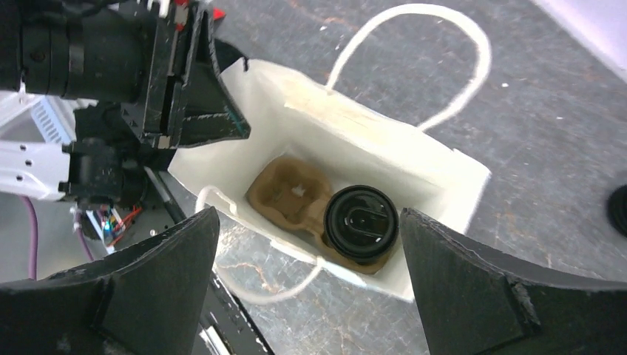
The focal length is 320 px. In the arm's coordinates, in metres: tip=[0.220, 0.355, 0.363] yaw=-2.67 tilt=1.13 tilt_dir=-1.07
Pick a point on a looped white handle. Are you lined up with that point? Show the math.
Looped white handle: at (434, 121)
Where the gripper would land, going straight down: (324, 242)
Error right in the image ≈ 0.181 m
Error up in the image ≈ 0.196 m
Image right, in the arm's axes = (cos(yaw), sin(yaw)) = (cos(-2.67), sin(-2.67)) = (-0.891, -0.454)
Image up, in the arm's axes = (-sin(yaw), cos(yaw)) = (0.454, -0.891)
Move = error right · image right + error up · image up = 0.181 · (-0.891, -0.454) + 0.196 · (0.454, -0.891) = (-0.072, -0.257) m
New position = tip + move = (0.220, 0.355) + (-0.072, -0.257) = (0.148, 0.098) m
Distance to move = √((-0.072)² + (-0.257)²) = 0.267 m
Lined up (within 0.02 m)? 0.267 ≥ 0.02, so no
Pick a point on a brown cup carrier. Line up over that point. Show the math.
Brown cup carrier: at (290, 192)
Where the gripper would land, going straight down: (324, 242)
Error right in the image ≈ -0.052 m
Error up in the image ≈ 0.078 m
Image right, in the arm's axes = (cos(yaw), sin(yaw)) = (cos(-2.67), sin(-2.67)) = (-0.891, -0.454)
Image up, in the arm's axes = (-sin(yaw), cos(yaw)) = (0.454, -0.891)
Move = error right · image right + error up · image up = -0.052 · (-0.891, -0.454) + 0.078 · (0.454, -0.891) = (0.082, -0.046) m
New position = tip + move = (0.220, 0.355) + (0.082, -0.046) = (0.302, 0.309) m
Distance to move = √(0.082² + (-0.046)²) = 0.094 m
Lined up before moving (within 0.02 m)? 0.094 ≥ 0.02, so no
